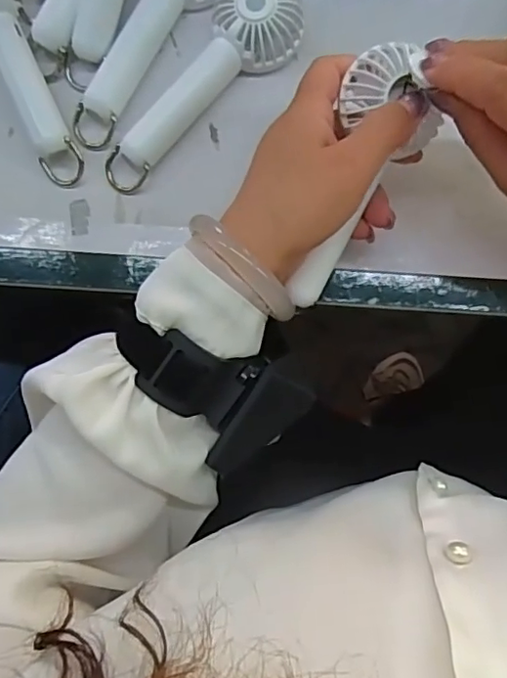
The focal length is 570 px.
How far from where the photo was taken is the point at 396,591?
0.705ft

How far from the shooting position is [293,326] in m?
1.073

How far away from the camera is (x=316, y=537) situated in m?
0.231

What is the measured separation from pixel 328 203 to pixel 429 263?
11.4 cm

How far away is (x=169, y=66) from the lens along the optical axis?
37.3 cm

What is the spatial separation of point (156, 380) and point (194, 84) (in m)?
0.194

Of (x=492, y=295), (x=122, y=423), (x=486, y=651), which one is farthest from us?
(x=492, y=295)

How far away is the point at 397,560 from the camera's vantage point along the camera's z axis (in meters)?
0.227

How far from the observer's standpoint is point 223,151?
1.209 ft

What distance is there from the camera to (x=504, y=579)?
0.217 metres

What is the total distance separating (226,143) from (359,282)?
0.126 meters

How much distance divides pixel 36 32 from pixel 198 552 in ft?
1.112

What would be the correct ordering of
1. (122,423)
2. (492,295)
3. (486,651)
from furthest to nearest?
(492,295)
(122,423)
(486,651)

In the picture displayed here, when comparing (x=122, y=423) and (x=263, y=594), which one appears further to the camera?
(x=122, y=423)

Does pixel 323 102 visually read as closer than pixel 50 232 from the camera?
Yes

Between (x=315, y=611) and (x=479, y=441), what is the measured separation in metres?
0.516

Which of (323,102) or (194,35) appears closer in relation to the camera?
(323,102)

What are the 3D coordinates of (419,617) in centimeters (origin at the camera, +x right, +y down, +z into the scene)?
(5.9, 9.9, 20.7)

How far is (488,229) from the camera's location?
1.165 ft

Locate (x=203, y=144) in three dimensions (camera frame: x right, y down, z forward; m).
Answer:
(-0.033, -0.128, 0.368)

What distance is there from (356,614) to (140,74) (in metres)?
0.332

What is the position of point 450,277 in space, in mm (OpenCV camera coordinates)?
(123, -39, 355)

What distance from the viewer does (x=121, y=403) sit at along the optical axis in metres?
0.275
